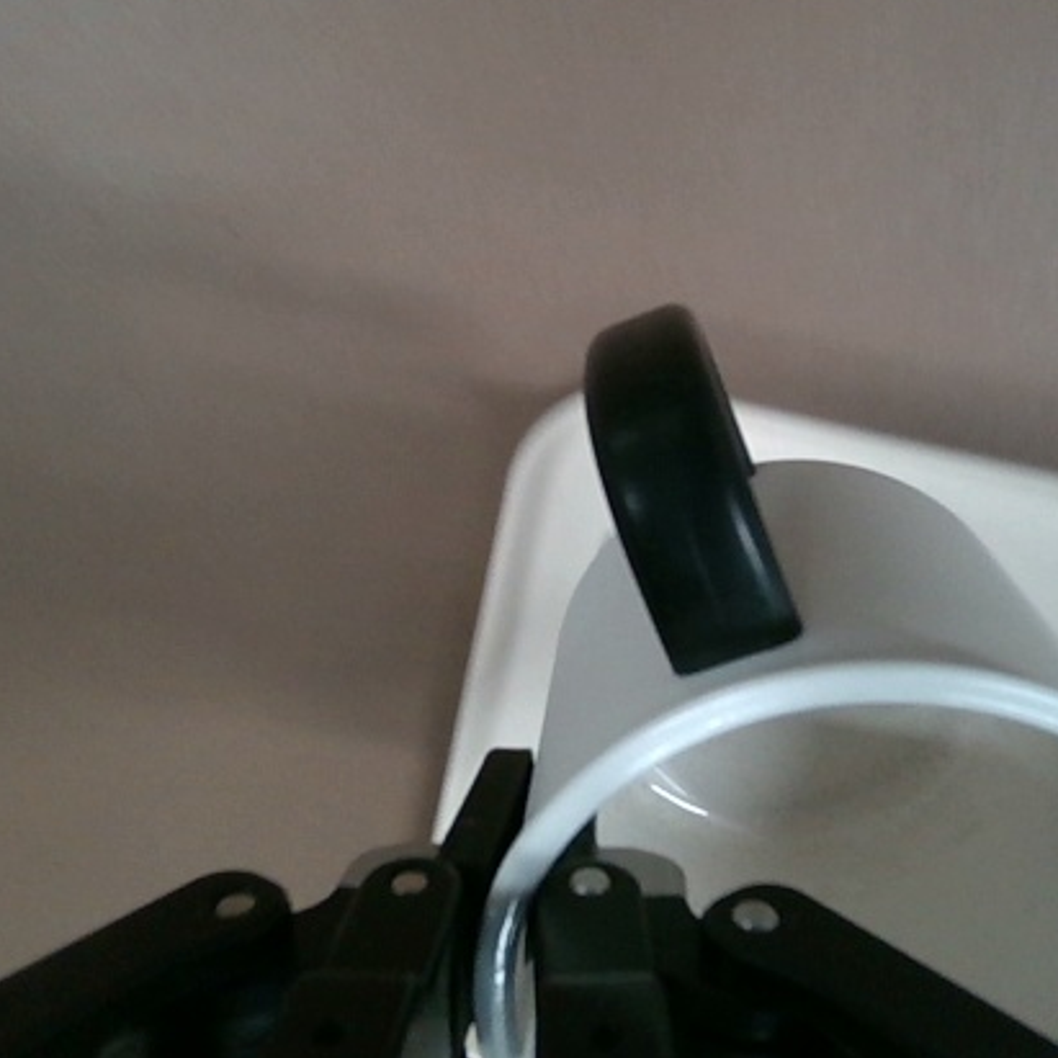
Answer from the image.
Can I get the width of the black handle? [inches]
-> 0.7 inches
Whats the length of the black handle
(a) 6.3 inches (b) 3.3 inches (c) 1.7 inches
-> c
i need the depth for the black handle
(a) 9.4 inches (b) 19.8 inches (c) 4.4 inches
-> c
